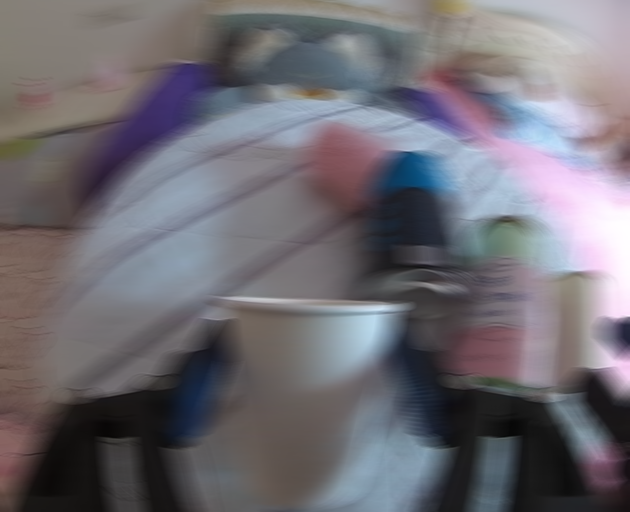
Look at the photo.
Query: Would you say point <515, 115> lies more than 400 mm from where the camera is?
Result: yes
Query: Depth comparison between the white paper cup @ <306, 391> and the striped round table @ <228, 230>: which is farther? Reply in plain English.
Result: Between the white paper cup @ <306, 391> and the striped round table @ <228, 230>, the one lying at greater depth is the striped round table.
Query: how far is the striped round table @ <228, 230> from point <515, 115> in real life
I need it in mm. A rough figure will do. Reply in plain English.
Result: The distance separating point <515, 115> and the striped round table @ <228, 230> is roughly 1056 mm.
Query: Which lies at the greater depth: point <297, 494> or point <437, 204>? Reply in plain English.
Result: Between point <297, 494> and point <437, 204>, the one lying at greater depth is point <437, 204>.
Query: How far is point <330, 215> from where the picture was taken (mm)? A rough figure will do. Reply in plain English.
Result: The range from the camera to point <330, 215> is 234 mm.
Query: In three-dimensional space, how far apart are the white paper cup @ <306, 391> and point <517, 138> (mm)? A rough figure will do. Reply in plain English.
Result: The white paper cup @ <306, 391> and point <517, 138> are 1062 mm apart.
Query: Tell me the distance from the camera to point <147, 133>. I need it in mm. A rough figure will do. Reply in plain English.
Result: Point <147, 133> sits 485 mm from the camera.
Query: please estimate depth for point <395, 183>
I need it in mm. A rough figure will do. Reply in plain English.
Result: As far as I can tell, point <395, 183> is 190 mm from the camera.
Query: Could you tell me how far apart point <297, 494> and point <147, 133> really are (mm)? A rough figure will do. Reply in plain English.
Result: The distance separating point <297, 494> and point <147, 133> is roughly 623 mm.
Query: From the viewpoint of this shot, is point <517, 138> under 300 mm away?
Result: no
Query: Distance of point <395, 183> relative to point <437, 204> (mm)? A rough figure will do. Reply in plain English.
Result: Going straight from point <437, 204> to point <395, 183> covers 32 mm.
